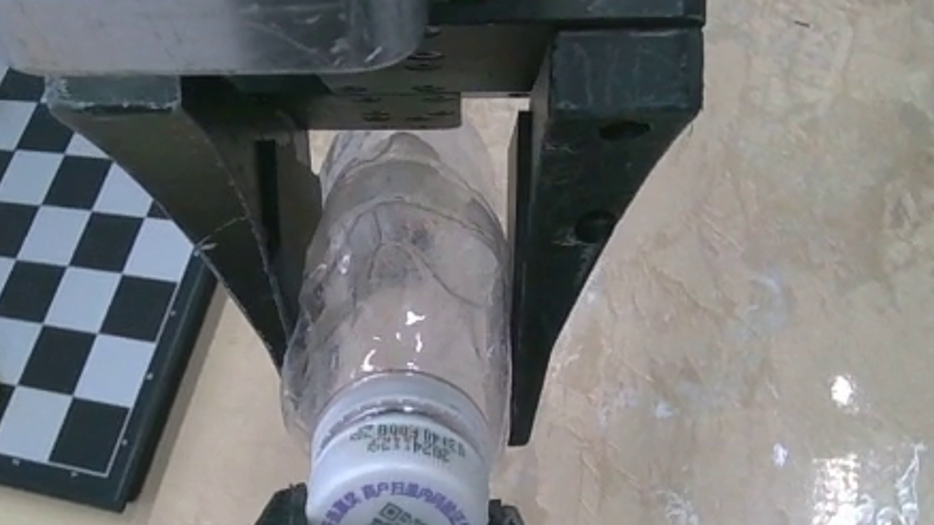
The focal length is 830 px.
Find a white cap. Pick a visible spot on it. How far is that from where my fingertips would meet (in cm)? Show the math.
Where the fingertips would meet: at (400, 518), depth ≈ 14.8 cm
White cap: at (397, 511), depth ≈ 12.7 cm
Forward = object depth − fingertip depth = 12.7 − 14.8 = -2.1 cm
Right of the fingertips ≈ 0.1 cm
Down from the fingertips ≈ -0.4 cm
Total distance = √(forward² + right² + down²) = √((-2.1)² + 0.1² + (-0.4)²) = 2.1 cm
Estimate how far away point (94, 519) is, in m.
0.416
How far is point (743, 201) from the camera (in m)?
0.413
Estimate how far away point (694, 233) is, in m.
0.412
